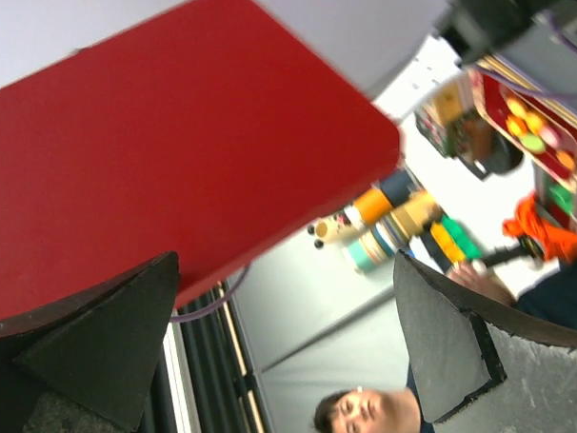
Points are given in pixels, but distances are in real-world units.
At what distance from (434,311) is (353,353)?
2.761m

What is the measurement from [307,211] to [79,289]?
0.096 meters

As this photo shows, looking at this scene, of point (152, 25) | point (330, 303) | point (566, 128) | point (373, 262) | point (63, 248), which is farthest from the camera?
point (330, 303)

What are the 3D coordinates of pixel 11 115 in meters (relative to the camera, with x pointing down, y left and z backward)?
(-0.056, 0.153, -0.208)

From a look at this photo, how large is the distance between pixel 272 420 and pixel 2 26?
283.9 cm

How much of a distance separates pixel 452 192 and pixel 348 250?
855 millimetres

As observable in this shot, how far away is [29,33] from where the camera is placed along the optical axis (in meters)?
0.557

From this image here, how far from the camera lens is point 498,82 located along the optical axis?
2.321 feet

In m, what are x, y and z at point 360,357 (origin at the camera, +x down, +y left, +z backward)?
(0.985, -0.504, -2.618)

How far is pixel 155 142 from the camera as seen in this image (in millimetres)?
187

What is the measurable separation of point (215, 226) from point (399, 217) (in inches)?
98.07

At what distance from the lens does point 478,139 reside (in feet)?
3.319

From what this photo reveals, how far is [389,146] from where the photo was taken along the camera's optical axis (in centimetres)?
17.4

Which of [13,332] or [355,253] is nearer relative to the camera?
[13,332]

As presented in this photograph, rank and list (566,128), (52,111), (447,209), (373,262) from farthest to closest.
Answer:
1. (373,262)
2. (447,209)
3. (566,128)
4. (52,111)

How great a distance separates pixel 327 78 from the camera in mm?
199

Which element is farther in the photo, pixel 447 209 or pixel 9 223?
pixel 447 209

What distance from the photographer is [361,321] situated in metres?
2.724

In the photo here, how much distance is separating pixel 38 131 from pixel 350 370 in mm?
2721

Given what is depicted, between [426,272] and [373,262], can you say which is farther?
[373,262]

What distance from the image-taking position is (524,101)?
0.678 meters

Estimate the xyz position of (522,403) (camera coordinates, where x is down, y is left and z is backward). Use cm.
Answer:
(3.2, -3.9, -6.2)

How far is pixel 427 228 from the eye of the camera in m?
2.345
